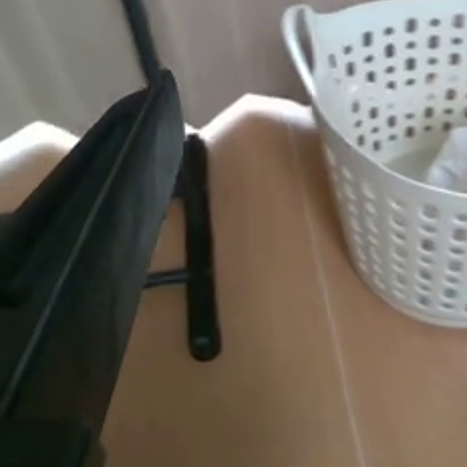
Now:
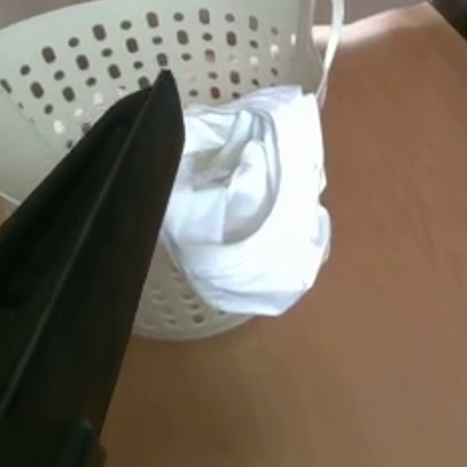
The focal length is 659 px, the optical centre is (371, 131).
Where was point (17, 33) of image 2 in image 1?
[352, 14]
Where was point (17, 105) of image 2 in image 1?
[335, 80]
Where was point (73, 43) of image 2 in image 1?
[388, 31]
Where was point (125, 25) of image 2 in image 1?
[434, 22]
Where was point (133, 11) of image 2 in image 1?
[446, 10]
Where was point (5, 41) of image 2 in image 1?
[341, 20]
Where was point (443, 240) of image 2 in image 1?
out of view
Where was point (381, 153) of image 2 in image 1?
out of view
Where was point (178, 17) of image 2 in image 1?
out of view
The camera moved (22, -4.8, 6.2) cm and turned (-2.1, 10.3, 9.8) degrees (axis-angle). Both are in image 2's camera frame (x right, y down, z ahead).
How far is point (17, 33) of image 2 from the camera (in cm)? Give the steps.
Same point in image 1: (352, 14)
Lens distortion: small
Corrected for the turn = (352, 14) rotated by (2.1, -10.3, -9.8) degrees = (209, 1)
Parallax in x = 209 - 17 = 192 px
Pixels from centre = 209 - 371 = -162 px
Depth = (focal length · move right - pixels from centre · move ahead) / parallax = (659 · 22 - (-162) · 6.2) / 192 = (14498 - (-1004.4)) / 192 = 15502.4 / 192 = 80.7 cm
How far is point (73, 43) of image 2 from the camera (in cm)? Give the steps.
Same point in image 1: (388, 31)
Lens distortion: small
Corrected for the turn = (388, 31) rotated by (2.1, -10.3, -9.8) degrees = (249, 13)
Parallax in x = 249 - 73 = 176 px
Pixels from centre = 249 - 371 = -122 px
Depth = (focal length · move right - pixels from centre · move ahead) / parallax = (659 · 22 - (-122) · 6.2) / 176 = (14498 - (-756.4)) / 176 = 15254.4 / 176 = 86.7 cm
